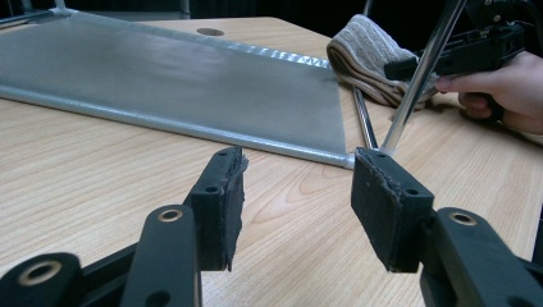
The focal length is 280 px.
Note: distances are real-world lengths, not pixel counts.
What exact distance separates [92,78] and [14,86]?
6.3 cm

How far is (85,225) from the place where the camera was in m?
0.153

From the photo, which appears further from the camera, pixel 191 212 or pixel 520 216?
pixel 520 216

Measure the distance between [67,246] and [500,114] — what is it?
44.4cm

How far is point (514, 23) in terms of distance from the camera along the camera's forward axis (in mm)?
289

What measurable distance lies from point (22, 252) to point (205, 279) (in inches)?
3.58

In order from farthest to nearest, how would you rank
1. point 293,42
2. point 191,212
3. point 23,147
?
point 293,42 → point 23,147 → point 191,212

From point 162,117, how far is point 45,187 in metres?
0.105

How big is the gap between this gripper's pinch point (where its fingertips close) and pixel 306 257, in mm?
72

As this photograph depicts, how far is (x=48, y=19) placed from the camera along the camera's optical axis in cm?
41.2

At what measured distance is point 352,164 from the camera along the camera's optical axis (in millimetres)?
233

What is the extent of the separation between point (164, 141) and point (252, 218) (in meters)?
0.103

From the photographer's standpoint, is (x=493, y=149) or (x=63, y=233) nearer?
(x=63, y=233)

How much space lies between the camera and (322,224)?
0.182m

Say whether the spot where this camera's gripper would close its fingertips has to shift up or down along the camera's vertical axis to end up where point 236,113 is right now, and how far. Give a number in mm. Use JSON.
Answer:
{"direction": "up", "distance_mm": 47}

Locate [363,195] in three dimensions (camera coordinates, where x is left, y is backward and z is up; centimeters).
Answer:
(-3.1, -9.3, -1.4)

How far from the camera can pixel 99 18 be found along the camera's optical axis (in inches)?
18.00

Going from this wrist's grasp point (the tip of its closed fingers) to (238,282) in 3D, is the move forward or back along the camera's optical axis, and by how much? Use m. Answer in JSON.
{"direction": "forward", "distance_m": 0.029}

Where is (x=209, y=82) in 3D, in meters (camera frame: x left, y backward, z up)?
(0.073, -0.327, 0.084)

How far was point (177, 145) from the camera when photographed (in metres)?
0.224

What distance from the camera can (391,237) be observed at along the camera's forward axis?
75mm

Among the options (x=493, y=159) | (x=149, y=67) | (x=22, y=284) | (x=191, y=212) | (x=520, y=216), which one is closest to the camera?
(x=22, y=284)

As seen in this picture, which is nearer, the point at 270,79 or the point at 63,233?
the point at 63,233

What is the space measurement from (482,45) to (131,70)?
0.386m

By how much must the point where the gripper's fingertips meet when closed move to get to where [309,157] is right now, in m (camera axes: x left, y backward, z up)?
(-0.022, -0.124, 0.003)

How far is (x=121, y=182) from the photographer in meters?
0.183

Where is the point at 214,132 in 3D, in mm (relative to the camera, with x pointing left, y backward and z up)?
(48, -237, 18)
